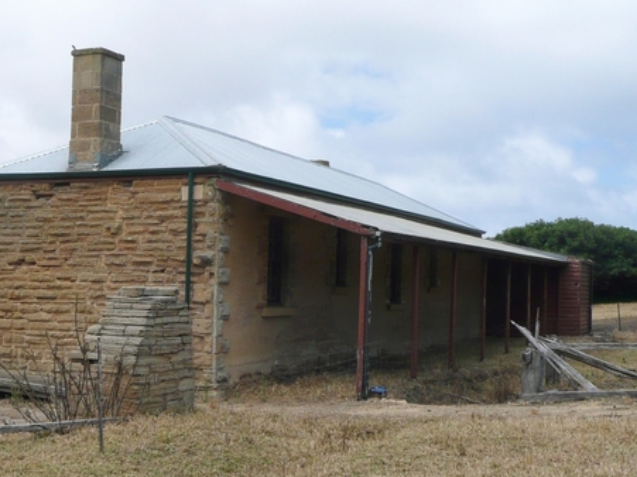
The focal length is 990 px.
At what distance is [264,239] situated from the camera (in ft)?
49.0

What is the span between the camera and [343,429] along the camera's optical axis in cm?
991

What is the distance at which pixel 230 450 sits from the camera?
8839 mm

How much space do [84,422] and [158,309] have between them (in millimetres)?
1636

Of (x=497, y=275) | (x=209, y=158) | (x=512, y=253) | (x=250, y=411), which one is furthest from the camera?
(x=497, y=275)

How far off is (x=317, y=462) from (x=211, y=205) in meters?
5.72

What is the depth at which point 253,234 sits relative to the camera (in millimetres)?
14571

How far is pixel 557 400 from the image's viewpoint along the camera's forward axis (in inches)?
517

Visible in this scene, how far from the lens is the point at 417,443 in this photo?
29.9 ft

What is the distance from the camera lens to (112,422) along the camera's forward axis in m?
9.70

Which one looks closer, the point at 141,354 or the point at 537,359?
the point at 141,354

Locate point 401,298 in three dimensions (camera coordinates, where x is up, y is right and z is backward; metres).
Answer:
(-1.23, 1.70, -20.44)

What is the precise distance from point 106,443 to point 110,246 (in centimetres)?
602

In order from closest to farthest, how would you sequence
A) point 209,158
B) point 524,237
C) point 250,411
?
point 250,411 < point 209,158 < point 524,237

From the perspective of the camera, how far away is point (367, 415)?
11375 millimetres

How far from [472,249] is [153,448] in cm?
882

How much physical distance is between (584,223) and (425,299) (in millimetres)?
20056

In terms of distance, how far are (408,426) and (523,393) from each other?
374 cm

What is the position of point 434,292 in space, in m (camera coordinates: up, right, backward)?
(-1.21, 2.56, -22.26)

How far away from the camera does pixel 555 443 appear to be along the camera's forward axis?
29.3 ft

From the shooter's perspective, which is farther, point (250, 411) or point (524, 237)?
point (524, 237)

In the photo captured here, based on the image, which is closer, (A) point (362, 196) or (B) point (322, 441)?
(B) point (322, 441)

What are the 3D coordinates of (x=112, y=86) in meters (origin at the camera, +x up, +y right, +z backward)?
(2.32, -3.15, -14.96)
